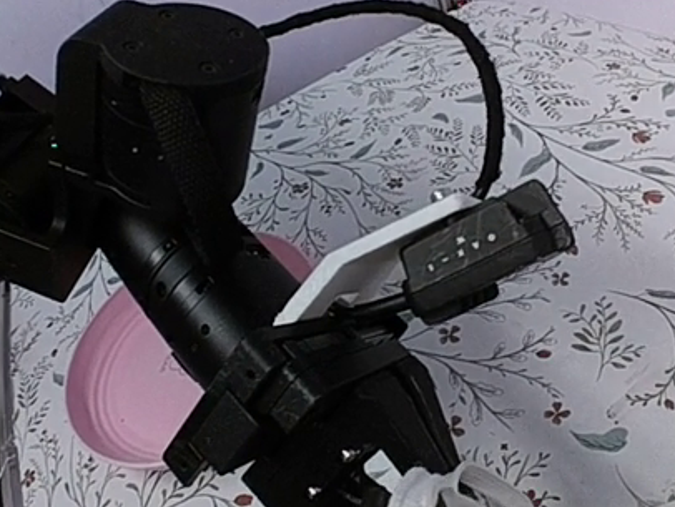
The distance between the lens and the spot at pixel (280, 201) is 49.2 cm.
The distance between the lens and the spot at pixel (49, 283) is 21.6 cm.
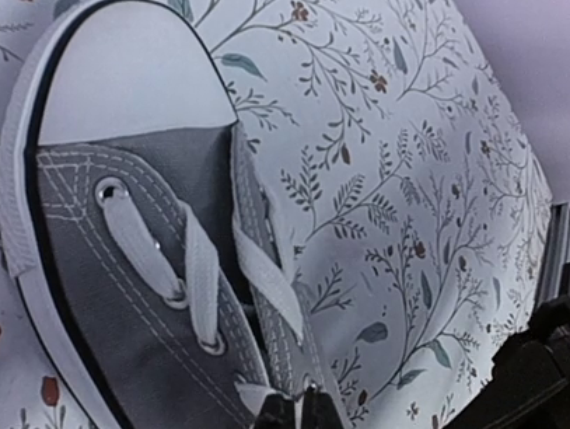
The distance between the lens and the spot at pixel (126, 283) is 12.4 cm.
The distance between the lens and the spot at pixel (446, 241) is 31.7 cm.
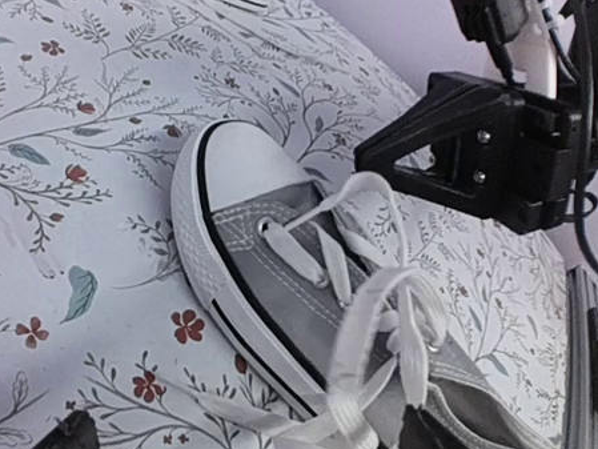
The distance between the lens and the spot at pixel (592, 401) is 38.5 cm.
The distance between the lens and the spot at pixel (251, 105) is 33.8 cm.
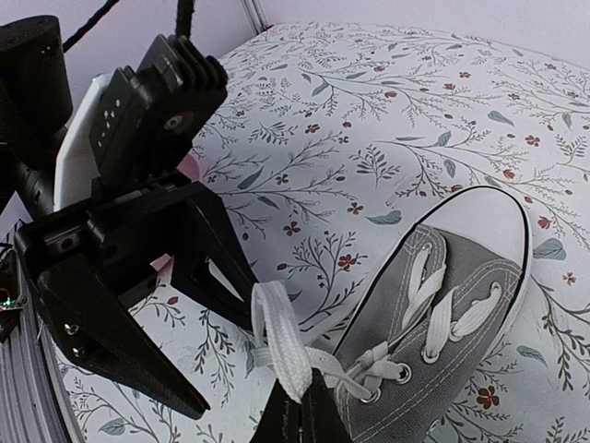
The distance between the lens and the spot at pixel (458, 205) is 19.1 cm.
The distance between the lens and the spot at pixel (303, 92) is 40.0 cm.
